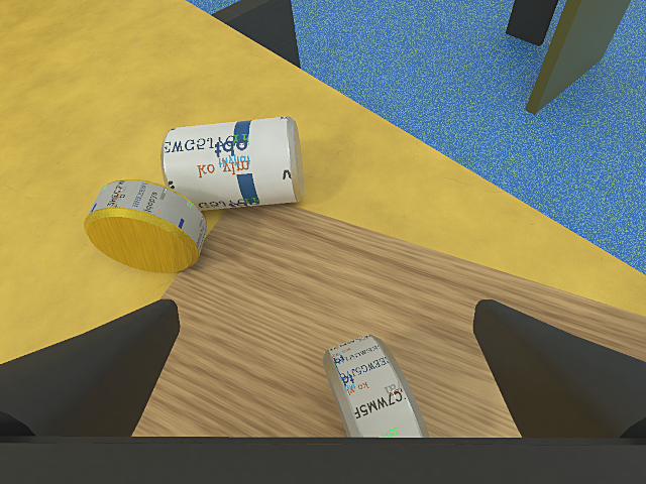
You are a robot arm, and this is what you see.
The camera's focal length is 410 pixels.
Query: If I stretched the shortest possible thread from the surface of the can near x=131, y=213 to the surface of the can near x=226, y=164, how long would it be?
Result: 1.5 centimetres
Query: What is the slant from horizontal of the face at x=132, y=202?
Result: 13 deg
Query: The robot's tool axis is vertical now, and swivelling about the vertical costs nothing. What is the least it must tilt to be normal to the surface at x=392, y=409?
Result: 13 deg
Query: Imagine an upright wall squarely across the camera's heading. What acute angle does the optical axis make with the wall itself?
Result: 35 deg
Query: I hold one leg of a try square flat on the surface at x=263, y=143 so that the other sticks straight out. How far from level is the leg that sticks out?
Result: 67 deg
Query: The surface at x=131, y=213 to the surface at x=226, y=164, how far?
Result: 8.3 centimetres
